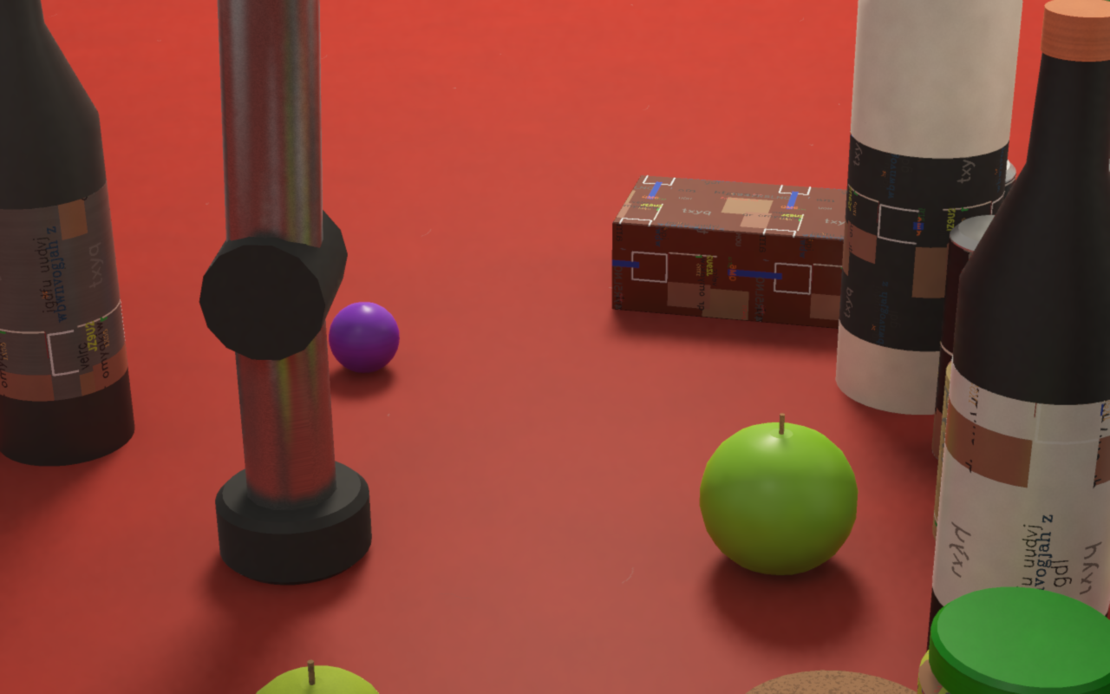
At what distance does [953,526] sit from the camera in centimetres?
78.6

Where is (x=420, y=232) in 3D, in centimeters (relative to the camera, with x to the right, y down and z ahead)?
(-9.8, -8.3, 134.1)

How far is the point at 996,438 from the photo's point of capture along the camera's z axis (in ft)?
2.467

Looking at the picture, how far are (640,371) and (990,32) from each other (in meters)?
0.292

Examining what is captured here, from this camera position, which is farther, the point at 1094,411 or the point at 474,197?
the point at 474,197

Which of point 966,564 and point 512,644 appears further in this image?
point 512,644

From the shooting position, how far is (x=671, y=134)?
1543 millimetres

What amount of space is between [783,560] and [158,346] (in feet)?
1.535

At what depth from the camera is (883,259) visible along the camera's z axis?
1.035m

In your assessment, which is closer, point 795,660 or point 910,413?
point 795,660

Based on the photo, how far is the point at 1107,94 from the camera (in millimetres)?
710

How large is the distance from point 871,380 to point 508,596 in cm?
28.9

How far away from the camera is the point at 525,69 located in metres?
1.726

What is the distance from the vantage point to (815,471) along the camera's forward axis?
34.31 inches

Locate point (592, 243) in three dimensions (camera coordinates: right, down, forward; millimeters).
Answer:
(27, -74, 1317)

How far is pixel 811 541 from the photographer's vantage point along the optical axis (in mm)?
872

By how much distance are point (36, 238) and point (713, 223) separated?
1.412 feet
